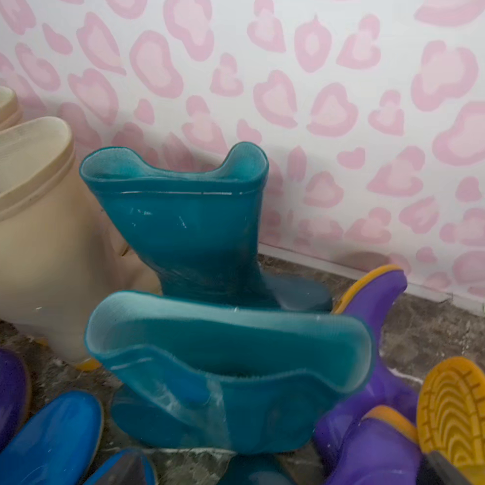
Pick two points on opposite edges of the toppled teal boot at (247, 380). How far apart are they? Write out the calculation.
Real span ≈ 14.0 cm
Edges: (102, 364), (353, 393)
Apparent span = √((353 - 102)² + (393 - 364)²) = 253 px
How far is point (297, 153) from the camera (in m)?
0.455
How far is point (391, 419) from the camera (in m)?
0.365
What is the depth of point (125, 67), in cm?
42.7
